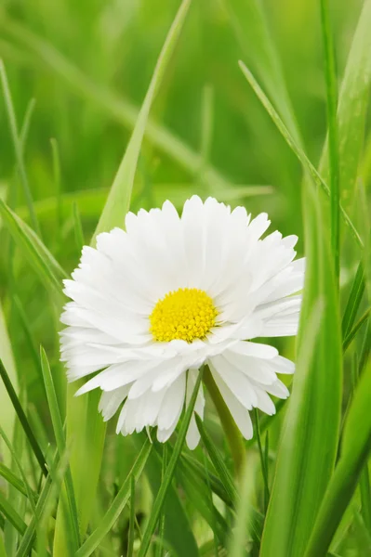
the daisy's outer petal at [234, 406] distance from viewpoint = 11.9 cm.
width of the white daisy in scene = 2.8 cm.
